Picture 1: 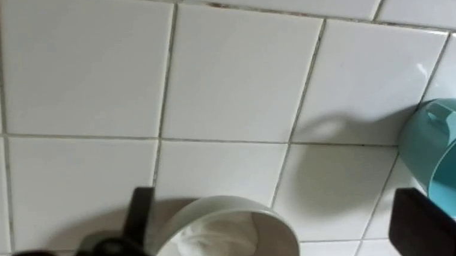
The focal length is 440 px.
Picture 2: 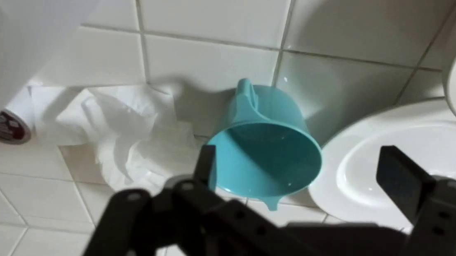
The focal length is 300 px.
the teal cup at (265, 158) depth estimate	28.6cm.
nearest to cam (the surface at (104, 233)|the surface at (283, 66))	The surface at (104, 233).
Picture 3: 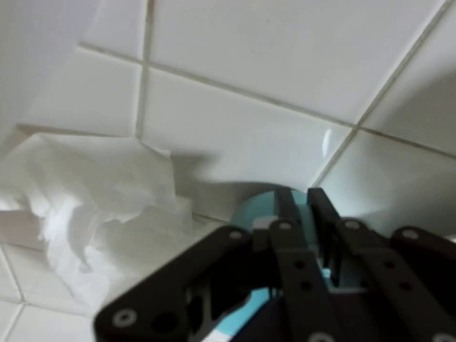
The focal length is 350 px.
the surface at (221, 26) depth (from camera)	14.9cm.
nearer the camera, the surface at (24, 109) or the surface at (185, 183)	The surface at (24, 109).
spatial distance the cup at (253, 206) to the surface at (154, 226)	7.5cm.
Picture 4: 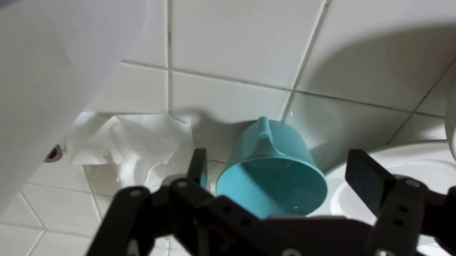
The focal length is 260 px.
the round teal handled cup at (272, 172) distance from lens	28.0cm.
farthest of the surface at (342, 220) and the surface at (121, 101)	The surface at (121, 101).
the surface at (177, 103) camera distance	25.2cm.
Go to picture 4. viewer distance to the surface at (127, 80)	24.0cm.
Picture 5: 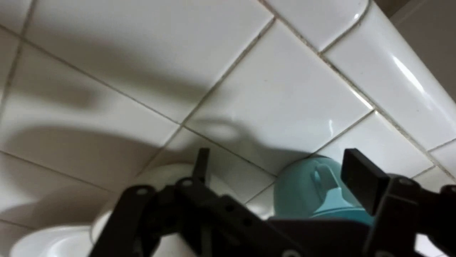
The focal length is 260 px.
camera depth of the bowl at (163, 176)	19.7cm.
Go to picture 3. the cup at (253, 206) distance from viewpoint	19.7cm.
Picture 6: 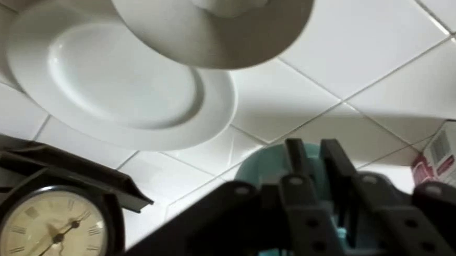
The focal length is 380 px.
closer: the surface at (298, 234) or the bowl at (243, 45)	The surface at (298, 234).
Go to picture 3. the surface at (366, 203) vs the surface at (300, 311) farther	The surface at (366, 203).
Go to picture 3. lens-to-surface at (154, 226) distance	23.4cm.
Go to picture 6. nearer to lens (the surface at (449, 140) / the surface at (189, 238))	The surface at (189, 238).
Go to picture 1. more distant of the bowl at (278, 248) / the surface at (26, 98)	The bowl at (278, 248).
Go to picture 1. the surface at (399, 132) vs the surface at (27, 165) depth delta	8.6cm.
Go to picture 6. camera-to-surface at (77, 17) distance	30.6cm.
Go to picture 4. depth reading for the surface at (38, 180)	36.8cm.
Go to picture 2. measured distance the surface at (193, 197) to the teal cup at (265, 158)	18.2cm.
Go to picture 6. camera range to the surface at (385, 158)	44.4cm.
